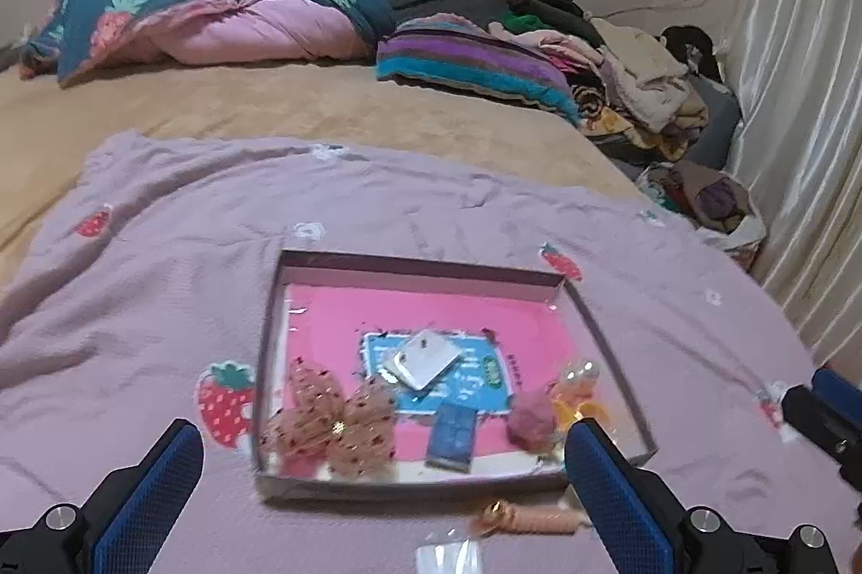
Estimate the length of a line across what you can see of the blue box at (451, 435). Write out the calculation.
Real size: about 3.2 cm
Edge pixels: (430, 431), (475, 440)
Size in pixels = sqrt((475 - 430)^2 + (440 - 431)^2) = 46 px
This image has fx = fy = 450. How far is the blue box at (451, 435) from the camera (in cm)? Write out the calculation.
Distance = focal length * real size / size in pixels = 450 * 3.2 / 46 = 31.3 cm
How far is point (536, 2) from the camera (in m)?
1.484
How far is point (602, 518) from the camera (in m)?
0.083
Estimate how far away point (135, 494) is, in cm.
7.3
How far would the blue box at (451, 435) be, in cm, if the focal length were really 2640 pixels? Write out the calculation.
Distance = focal length * real size / size in pixels = 2640 * 3.2 / 46 = 183.7 cm
